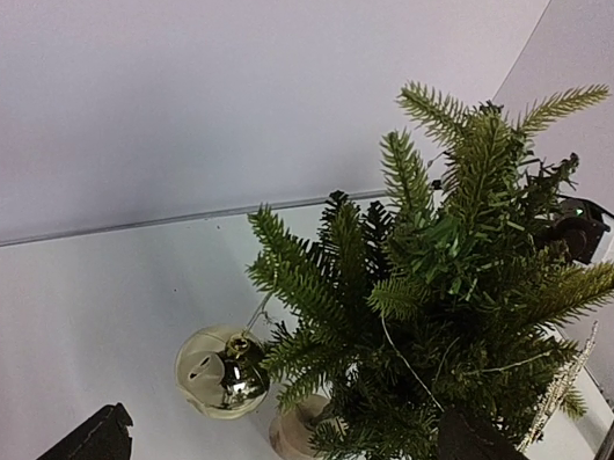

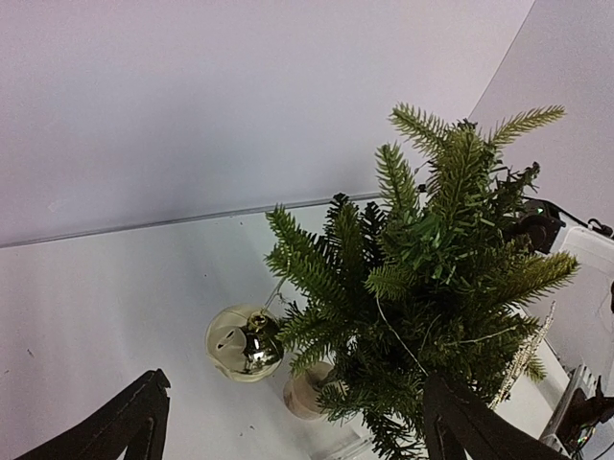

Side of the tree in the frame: right.
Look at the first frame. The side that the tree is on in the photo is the right.
